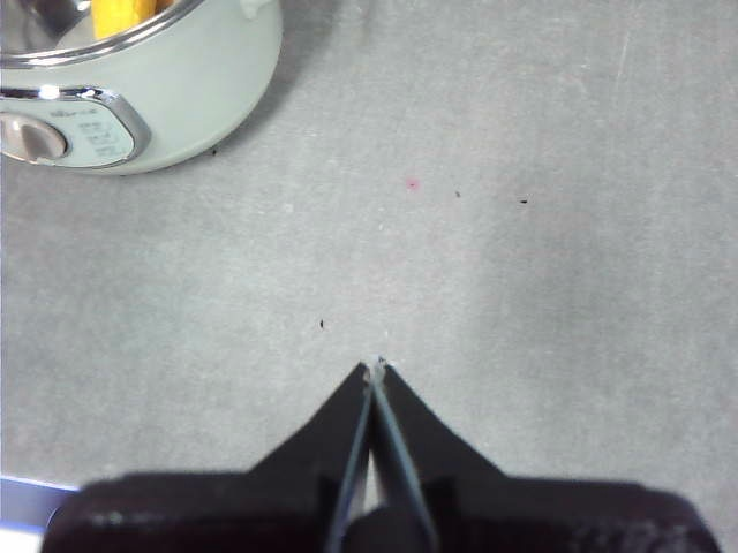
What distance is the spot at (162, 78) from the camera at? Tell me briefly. That's 315 millimetres.
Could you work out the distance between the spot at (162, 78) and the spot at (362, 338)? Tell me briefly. Approximately 211 millimetres.
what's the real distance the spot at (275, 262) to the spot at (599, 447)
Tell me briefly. Straight line: 263 millimetres.
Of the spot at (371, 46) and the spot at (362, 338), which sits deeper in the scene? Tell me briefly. It's the spot at (371, 46).
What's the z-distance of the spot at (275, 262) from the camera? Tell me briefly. Around 389 millimetres.
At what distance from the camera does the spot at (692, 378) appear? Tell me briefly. Estimated at 376 millimetres.
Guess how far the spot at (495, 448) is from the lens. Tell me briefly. Estimated at 354 millimetres.
